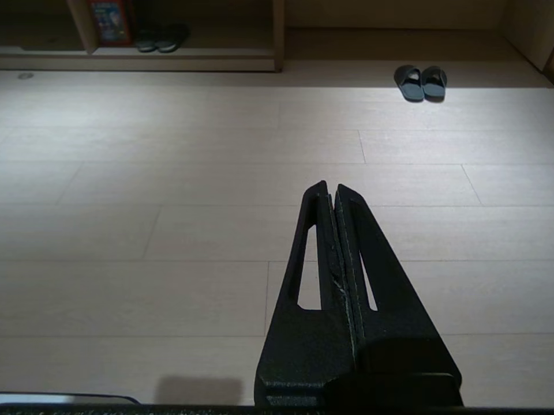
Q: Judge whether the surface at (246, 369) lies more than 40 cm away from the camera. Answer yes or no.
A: yes
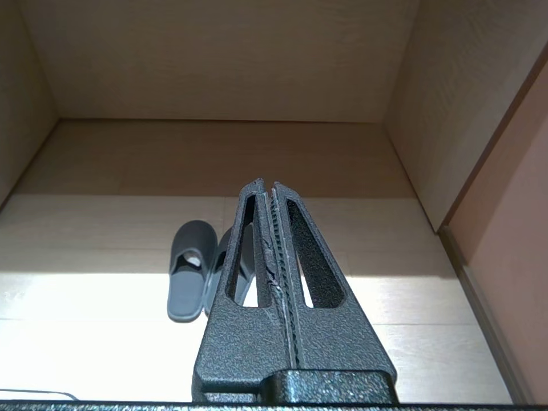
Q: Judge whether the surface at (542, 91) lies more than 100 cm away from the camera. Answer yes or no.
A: no
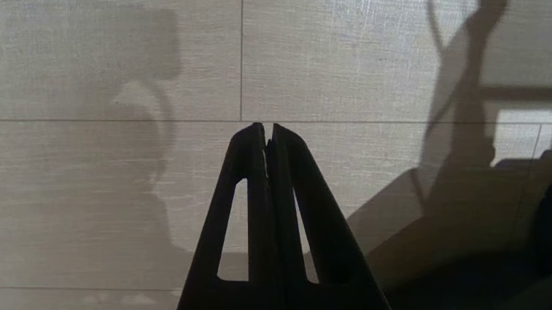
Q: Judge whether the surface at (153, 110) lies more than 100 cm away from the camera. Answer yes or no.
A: no
